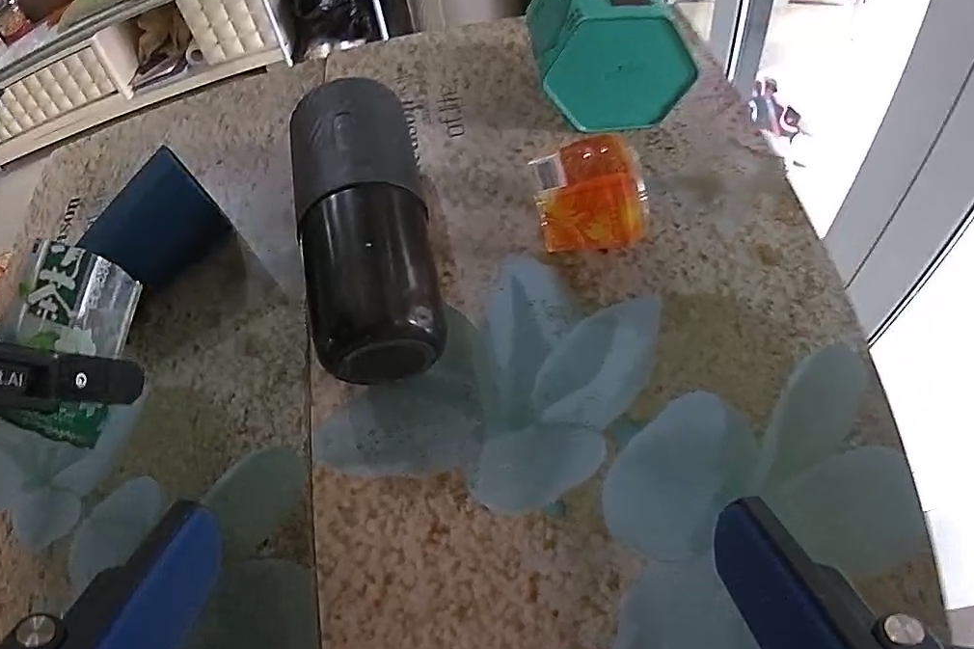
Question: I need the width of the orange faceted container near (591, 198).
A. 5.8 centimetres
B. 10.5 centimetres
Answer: A. 5.8 centimetres

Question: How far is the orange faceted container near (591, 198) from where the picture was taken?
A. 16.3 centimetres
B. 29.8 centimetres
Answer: B. 29.8 centimetres

